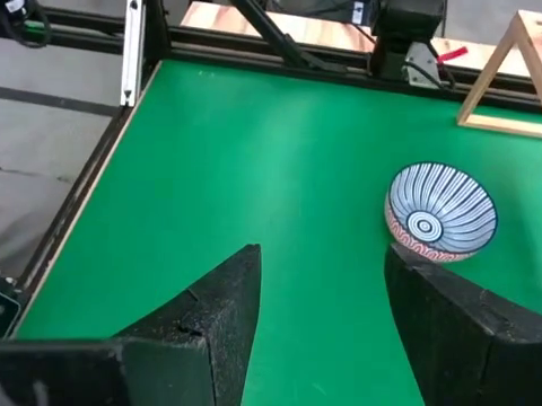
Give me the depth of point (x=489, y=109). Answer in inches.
I'd estimate 21.8 in.
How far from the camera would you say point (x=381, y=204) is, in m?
The depth is 0.447 m.
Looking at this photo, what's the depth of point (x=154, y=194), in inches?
About 17.5 in from the camera.
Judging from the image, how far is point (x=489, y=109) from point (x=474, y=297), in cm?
Approximately 59.4 cm.
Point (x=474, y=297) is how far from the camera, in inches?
Roughly 2.8 in from the viewpoint.
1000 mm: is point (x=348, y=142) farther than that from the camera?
Nope.
